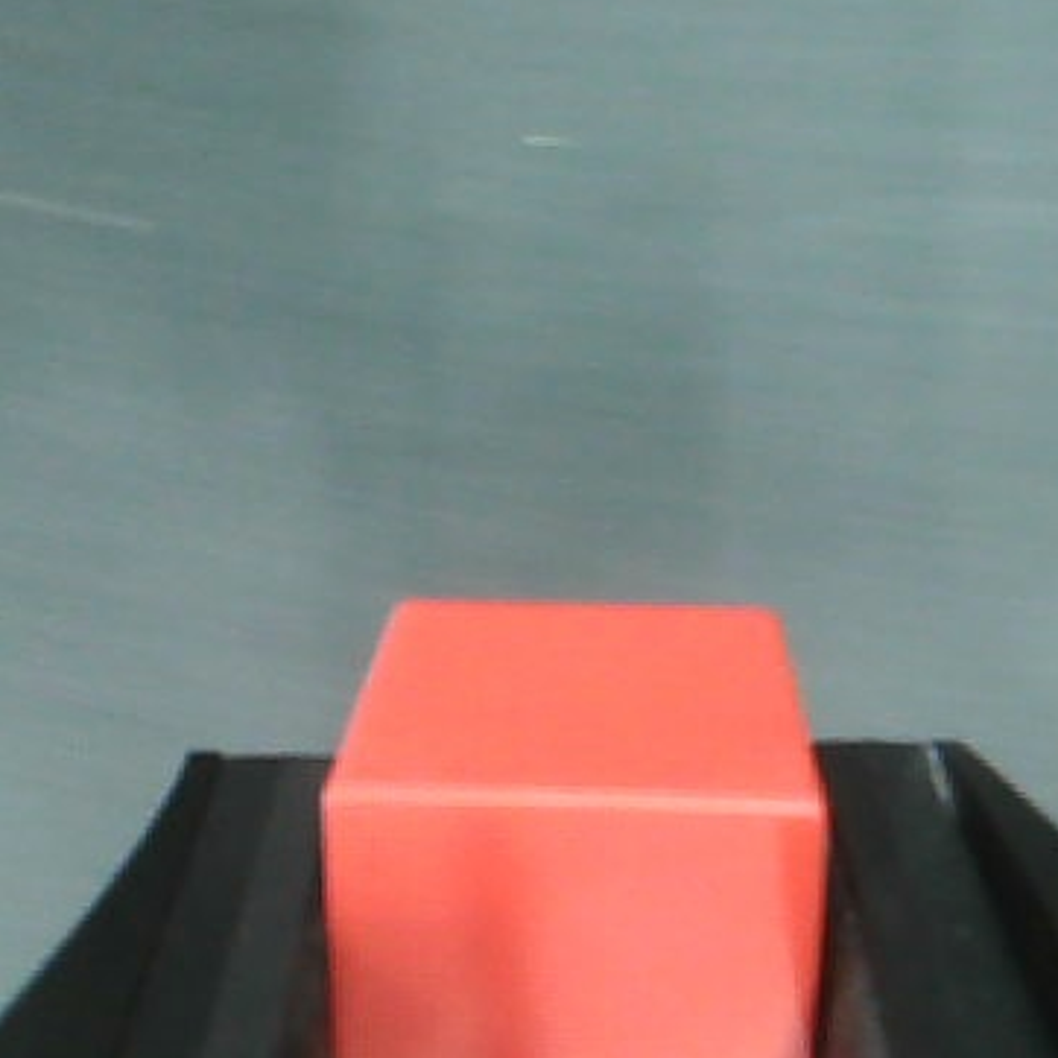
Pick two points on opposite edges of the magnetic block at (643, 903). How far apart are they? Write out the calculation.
Physical span ≈ 3.3 cm
Edges: (328, 903), (822, 903)
Span in the image = 822 - 328 = 494 px
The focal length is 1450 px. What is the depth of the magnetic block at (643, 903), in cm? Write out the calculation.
Distance from the camera = focal length × physical span / span in the image = 1450 × 3.3 / 494 = 9.7 cm
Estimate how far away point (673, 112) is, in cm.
16.3
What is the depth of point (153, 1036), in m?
0.08
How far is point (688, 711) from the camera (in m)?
0.11
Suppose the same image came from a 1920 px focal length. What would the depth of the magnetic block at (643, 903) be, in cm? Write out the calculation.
Distance from the camera = focal length × physical span / span in the image = 1920 × 3.3 / 494 = 12.8 cm
